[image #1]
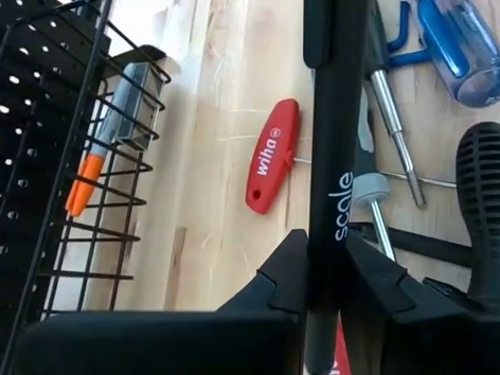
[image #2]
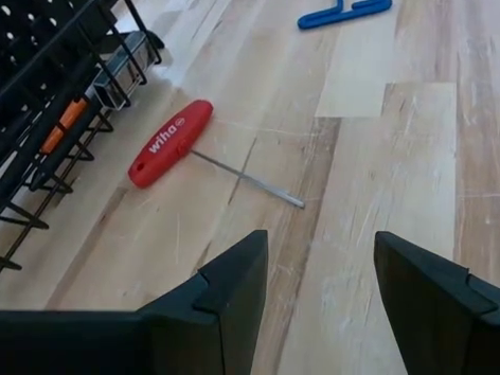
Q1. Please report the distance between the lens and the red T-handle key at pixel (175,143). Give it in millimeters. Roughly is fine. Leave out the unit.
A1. 234

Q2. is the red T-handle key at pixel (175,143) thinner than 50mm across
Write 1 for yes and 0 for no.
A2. 1

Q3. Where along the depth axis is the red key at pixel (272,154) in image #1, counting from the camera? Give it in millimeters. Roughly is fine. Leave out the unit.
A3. 219

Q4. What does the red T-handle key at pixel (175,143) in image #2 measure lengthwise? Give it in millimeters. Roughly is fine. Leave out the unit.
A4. 77

